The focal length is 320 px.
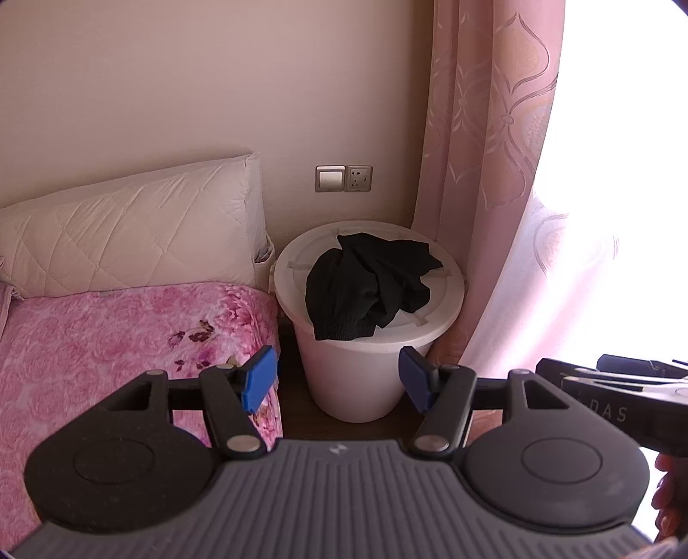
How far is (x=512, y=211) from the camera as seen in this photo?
0.549 m

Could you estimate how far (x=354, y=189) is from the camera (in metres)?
0.933

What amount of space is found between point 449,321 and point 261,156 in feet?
2.100

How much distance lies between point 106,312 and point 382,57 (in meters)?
0.965

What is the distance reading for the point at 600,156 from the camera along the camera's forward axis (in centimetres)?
30.4

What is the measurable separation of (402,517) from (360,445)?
21 mm

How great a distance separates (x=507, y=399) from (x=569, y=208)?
417 mm

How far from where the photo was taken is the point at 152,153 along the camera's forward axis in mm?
747

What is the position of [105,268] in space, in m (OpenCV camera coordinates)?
(-0.627, -0.019, 0.707)

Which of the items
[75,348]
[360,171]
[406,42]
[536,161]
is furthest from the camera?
[360,171]

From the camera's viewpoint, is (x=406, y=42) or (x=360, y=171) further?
(x=360, y=171)

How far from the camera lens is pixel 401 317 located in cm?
68.3

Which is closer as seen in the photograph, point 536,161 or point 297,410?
point 536,161

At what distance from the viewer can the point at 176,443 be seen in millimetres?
56

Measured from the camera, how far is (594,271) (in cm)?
38.5

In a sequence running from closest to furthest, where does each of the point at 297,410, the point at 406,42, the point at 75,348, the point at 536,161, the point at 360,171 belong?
the point at 536,161, the point at 75,348, the point at 406,42, the point at 360,171, the point at 297,410

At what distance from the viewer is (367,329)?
1.994ft

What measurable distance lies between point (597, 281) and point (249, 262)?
2.568 ft

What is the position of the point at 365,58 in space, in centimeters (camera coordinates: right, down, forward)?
(7.1, -55.9, 69.1)

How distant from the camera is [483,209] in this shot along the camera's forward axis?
621 mm

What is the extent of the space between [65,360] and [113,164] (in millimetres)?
560

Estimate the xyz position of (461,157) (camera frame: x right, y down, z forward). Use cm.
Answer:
(28.2, -27.2, 66.5)

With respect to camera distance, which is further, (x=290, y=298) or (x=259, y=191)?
(x=259, y=191)
